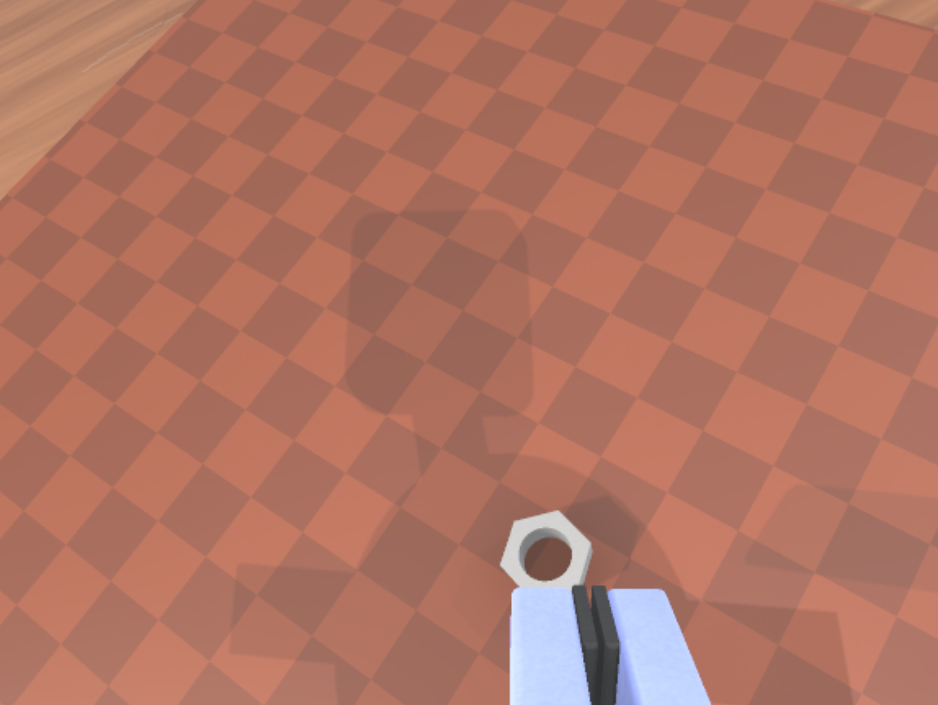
Question for the scene: gripper goes 0.054 m ahead in its facing direction — is the spot at pixel (495,596) still beyond it?
a: Yes b: No
Answer: b
Question for the scene: gripper goes 0.062 m ahead in its facing direction — is the nut still beyond it?
a: No b: Yes
Answer: a
Question for the scene: gripper goes 0.049 m ahead in its facing direction — is the spot at pixel (209,270) still beyond it?
a: Yes b: No
Answer: a
Question for the scene: gripper goes 0.2 m ahead in its facing direction — is the spot at pixel (397,262) still beyond it?
a: No b: Yes
Answer: a
The spot at pixel (209,270) is on the left or the right of the end effector?
a: right b: left
Answer: b
How do I reposition the tool tip sideways and up or down so it's aimed at the spot at pixel (397,262)?
a: right: 0.040 m and down: 0.046 m b: left: 0.040 m and up: 0.046 m c: right: 0.040 m and up: 0.046 m d: left: 0.040 m and down: 0.046 m
Answer: b
